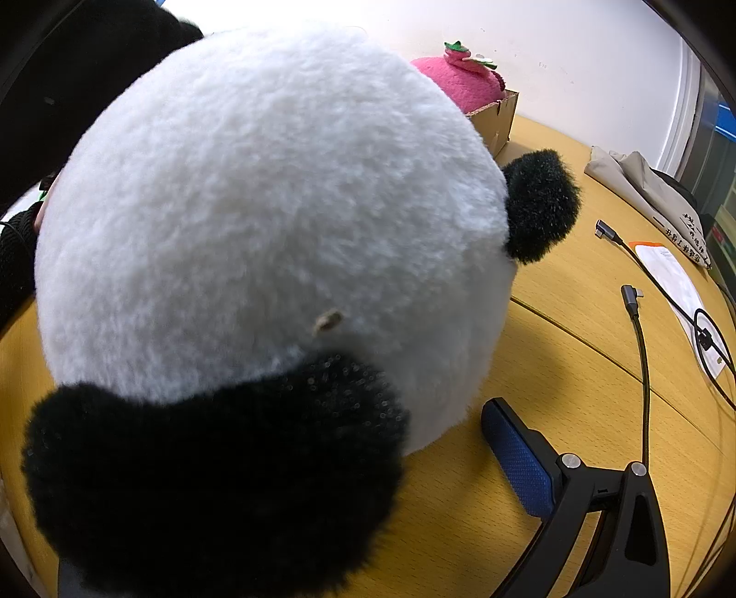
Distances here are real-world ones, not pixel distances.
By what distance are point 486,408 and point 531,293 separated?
0.254 ft

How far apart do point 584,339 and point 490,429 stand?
8.2 cm

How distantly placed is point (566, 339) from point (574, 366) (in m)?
0.02

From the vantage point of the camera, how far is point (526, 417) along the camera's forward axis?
100 millimetres

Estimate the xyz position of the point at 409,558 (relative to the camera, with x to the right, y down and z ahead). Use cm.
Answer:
(1.6, 8.7, 7.3)

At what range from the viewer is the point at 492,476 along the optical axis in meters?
0.09

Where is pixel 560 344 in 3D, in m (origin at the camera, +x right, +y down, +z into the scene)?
(0.101, 0.014, 0.120)

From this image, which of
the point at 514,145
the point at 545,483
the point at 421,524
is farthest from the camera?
the point at 514,145

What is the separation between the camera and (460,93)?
8.26 inches

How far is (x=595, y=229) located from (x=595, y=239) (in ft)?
0.06

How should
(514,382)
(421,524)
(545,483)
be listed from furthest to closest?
(514,382)
(421,524)
(545,483)

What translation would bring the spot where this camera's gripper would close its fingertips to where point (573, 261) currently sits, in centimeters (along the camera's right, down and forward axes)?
(14.9, -7.6, 3.0)

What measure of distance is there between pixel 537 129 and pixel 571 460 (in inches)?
27.70

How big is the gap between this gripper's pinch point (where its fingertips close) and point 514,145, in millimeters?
418

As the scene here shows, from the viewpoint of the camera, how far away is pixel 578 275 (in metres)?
0.15

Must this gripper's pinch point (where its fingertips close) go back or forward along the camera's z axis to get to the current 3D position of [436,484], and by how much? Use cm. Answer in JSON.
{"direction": "back", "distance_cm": 3.8}

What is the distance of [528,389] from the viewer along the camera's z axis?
10.7 centimetres

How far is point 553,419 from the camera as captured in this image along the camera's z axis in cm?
9.7

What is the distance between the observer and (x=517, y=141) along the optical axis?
338 mm

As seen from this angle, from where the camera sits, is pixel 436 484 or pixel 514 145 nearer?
pixel 436 484

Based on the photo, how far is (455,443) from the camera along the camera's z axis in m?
0.10

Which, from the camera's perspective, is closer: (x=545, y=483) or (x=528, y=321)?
(x=545, y=483)

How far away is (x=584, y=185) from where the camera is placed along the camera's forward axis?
26.0 centimetres

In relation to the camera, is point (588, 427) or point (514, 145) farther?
point (514, 145)

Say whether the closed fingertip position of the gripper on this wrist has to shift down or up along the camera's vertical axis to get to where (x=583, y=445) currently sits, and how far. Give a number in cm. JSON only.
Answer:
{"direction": "down", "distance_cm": 2.0}

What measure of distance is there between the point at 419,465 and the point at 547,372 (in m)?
0.07

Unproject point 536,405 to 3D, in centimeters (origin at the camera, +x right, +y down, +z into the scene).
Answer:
(7.5, 3.9, 10.2)
